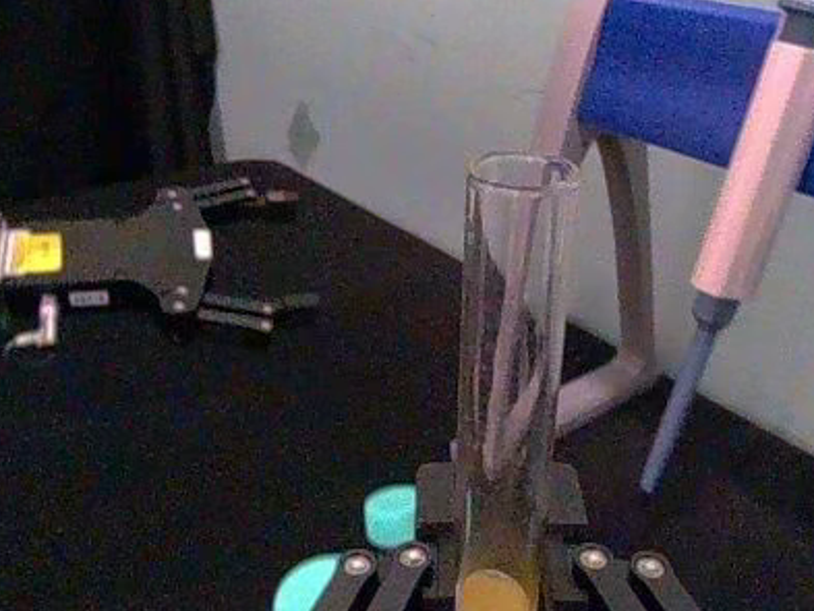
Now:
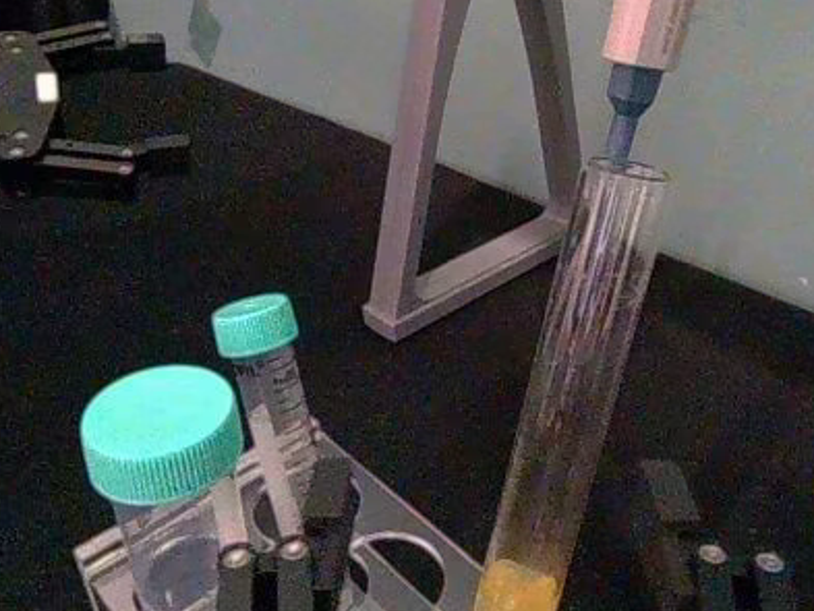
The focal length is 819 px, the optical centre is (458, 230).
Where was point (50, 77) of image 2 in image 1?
[205, 234]
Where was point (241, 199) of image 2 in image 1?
[337, 317]
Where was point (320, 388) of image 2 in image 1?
hidden
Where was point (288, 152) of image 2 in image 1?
[378, 269]
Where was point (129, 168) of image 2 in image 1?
[269, 325]
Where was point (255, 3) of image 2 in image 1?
[355, 122]
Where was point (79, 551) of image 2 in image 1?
out of view
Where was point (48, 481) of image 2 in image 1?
[180, 594]
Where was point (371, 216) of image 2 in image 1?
[455, 345]
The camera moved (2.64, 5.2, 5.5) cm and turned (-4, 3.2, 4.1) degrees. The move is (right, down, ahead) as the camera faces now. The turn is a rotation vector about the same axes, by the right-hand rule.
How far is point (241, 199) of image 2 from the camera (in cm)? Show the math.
Match in image 1: (337, 317)
Lens distortion: small
Corrected for the turn = (337, 317) rotated by (4, -3.2, -4.1) degrees = (295, 270)
Parallax in y = 270 - 199 = 71 px
Pixels from centre = 270 - 230 = 40 px
Depth = (focal length * move down - pixels from centre * move ahead) / parallax = (819 * 5.2 - 40 * 5.5) / 71 = (4258.8 - 220) / 71 = 4038.8 / 71 = 56.9 cm
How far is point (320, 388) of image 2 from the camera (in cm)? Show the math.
Match in image 1: hidden, so can't triangulate
Depth by eye ~ 38.3 cm
